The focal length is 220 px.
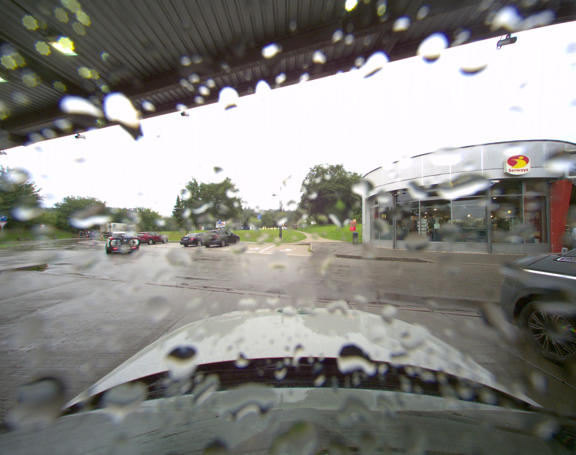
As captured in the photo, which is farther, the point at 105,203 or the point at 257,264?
the point at 105,203

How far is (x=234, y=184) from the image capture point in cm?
5517

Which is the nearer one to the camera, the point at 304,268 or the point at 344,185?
the point at 304,268

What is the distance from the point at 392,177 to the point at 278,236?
16.3m

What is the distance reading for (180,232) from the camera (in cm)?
4252

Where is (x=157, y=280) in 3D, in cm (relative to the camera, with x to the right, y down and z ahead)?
(-414, 163, 662)

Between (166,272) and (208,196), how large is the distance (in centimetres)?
4493

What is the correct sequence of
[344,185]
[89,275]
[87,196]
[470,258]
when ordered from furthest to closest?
1. [87,196]
2. [344,185]
3. [470,258]
4. [89,275]

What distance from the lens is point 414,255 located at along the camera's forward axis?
395 inches

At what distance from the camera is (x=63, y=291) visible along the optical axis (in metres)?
5.42

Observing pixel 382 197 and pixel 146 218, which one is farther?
pixel 146 218

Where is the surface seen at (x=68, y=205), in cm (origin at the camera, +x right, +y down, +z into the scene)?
(-5535, -510, 5343)

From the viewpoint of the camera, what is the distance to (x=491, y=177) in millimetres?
10624

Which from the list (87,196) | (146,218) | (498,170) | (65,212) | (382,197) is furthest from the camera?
(146,218)

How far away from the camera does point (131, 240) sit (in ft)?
49.2

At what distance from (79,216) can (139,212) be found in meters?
15.2

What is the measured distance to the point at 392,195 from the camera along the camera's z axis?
1389cm

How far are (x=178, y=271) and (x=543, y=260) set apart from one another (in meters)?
9.20

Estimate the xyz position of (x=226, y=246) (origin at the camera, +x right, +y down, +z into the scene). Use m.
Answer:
(-6.24, 1.94, 20.58)

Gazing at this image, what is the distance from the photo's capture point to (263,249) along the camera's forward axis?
16354 mm

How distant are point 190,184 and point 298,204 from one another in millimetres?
27831

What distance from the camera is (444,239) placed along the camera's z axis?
1215 cm

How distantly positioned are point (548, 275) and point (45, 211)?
75691 millimetres
